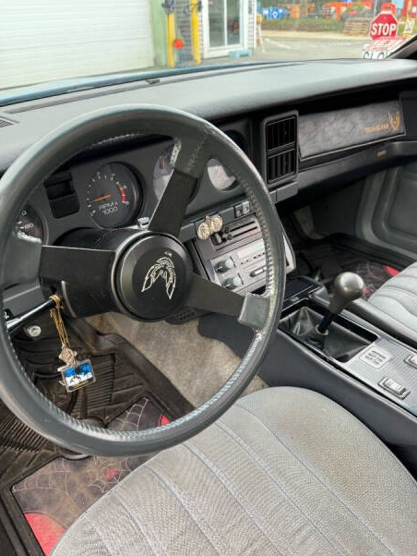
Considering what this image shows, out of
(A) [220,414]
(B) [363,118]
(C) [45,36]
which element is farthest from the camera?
(C) [45,36]

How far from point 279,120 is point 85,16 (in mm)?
6347

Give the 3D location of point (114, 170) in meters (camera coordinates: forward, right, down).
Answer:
(1.20, -0.23, -0.27)

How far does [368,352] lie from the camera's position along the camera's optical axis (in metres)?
1.33

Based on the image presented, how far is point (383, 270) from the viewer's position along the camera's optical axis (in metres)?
2.49

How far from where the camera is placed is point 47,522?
4.85ft

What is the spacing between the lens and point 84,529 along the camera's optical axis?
3.02ft

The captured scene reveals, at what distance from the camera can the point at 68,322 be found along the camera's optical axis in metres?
1.82

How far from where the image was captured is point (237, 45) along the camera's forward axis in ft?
11.5

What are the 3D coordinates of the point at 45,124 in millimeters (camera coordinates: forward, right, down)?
(1147, -384, -363)

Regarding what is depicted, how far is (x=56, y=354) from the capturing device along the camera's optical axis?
1.77m

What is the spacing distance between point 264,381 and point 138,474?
62cm

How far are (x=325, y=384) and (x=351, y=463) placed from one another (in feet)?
0.88

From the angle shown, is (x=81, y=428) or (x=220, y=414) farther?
(x=220, y=414)

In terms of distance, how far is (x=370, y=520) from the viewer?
36.5 inches

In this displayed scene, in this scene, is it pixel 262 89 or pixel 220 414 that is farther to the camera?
pixel 262 89

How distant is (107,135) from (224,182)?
0.83 meters

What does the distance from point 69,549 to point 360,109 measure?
72.2 inches

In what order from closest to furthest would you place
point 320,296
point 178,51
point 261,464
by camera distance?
point 261,464 < point 320,296 < point 178,51

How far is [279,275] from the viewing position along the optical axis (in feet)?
3.00

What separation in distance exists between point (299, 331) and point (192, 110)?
2.29 ft

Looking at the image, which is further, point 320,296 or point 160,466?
point 320,296

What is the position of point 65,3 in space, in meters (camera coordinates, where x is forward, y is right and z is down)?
(6.30, -1.84, -3.55)
